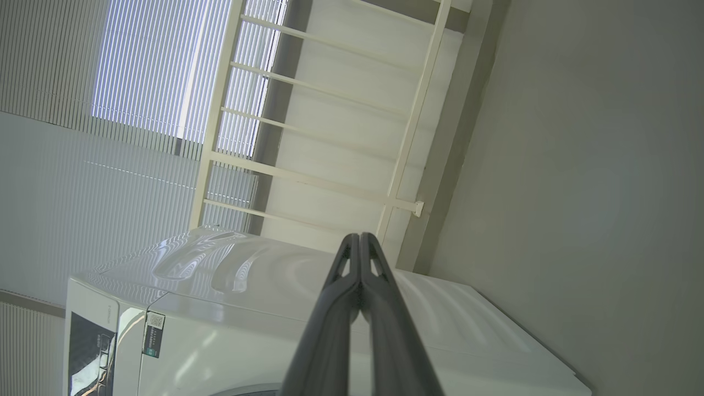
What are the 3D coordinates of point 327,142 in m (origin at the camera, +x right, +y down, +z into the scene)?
(-0.094, -0.222, 1.135)

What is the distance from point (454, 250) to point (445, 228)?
0.376 feet

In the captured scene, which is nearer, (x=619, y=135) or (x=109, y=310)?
(x=109, y=310)

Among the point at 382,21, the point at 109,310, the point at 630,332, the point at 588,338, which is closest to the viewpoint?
the point at 109,310

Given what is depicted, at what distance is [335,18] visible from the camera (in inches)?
42.36

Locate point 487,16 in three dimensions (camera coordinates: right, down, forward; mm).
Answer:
(513, -675, 1004)

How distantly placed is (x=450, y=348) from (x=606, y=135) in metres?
0.508

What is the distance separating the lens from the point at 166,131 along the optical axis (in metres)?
1.122

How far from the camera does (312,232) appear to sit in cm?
117.7

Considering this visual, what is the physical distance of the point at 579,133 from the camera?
584mm

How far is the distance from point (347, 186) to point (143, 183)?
2.850 ft

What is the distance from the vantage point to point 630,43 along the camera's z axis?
0.503 meters

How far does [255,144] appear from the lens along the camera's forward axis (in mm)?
1115

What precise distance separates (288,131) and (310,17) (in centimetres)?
45.3

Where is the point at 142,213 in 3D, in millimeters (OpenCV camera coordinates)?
(-901, 76, 1172)

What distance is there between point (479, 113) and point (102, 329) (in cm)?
119.2

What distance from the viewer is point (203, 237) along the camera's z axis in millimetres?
631

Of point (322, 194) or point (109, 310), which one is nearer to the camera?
point (109, 310)

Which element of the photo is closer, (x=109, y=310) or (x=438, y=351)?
(x=109, y=310)

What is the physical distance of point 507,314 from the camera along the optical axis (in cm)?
66.0

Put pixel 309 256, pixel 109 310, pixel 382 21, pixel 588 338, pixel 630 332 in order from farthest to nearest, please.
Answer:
1. pixel 382 21
2. pixel 309 256
3. pixel 588 338
4. pixel 630 332
5. pixel 109 310

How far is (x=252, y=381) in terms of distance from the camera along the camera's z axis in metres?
0.337

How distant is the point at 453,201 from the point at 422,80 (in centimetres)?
49.6
